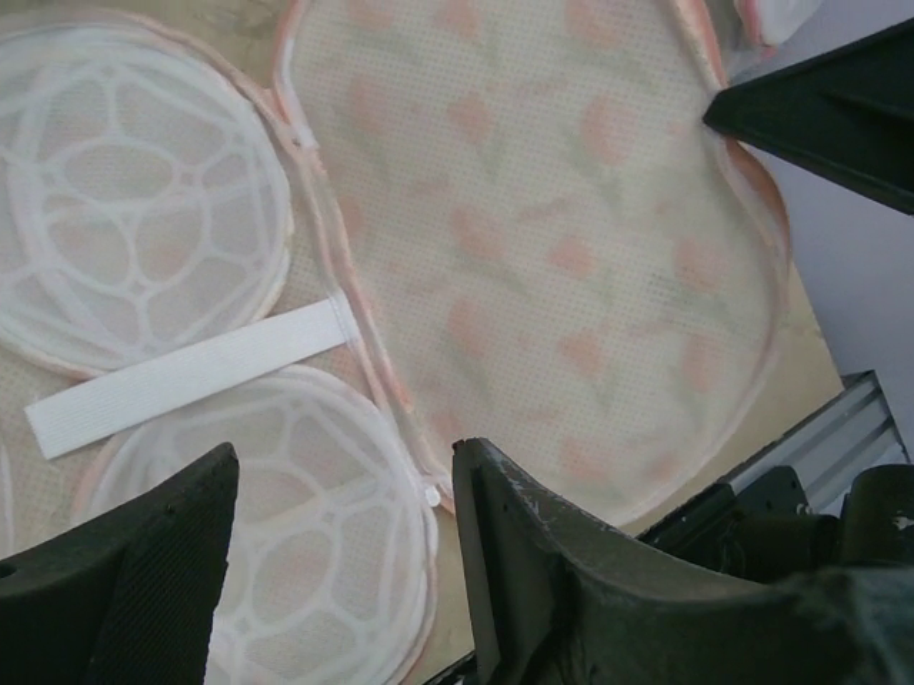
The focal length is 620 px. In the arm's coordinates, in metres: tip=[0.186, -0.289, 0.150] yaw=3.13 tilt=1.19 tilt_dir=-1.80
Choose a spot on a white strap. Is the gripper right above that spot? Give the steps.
White strap: pixel (136, 393)
Going straight down, the gripper lands at: (213, 492)
Error right in the picture ≈ -0.036 m
Error up in the picture ≈ 0.040 m
Picture right, in the arm's axes = (cos(yaw), sin(yaw)) = (cos(3.13), sin(3.13)) = (-1.000, 0.012)
Picture up, in the arm's axes = (-sin(yaw), cos(yaw)) = (-0.012, -1.000)
Move = error right × picture right + error up × picture up = -0.036 × (-1.000, 0.012) + 0.040 × (-0.012, -1.000) = (0.036, -0.040) m
Goal = tip + move = (0.186, -0.289) + (0.036, -0.040) = (0.222, -0.329) m
Distance to move = √(0.036² + (-0.040)²) = 0.054 m
Lined up (within 0.02 m)? 0.054 ≥ 0.02, so no
